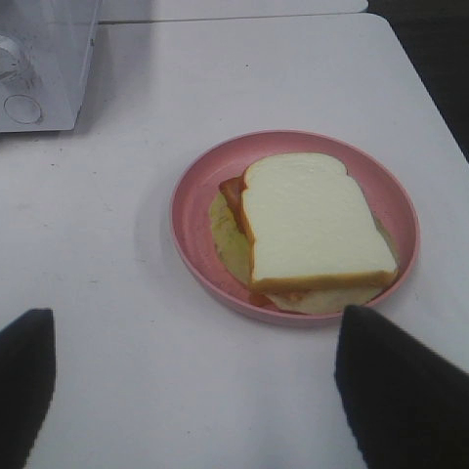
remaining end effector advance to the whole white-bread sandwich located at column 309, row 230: 25.2 cm.
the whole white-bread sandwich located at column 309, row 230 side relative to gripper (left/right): Right.
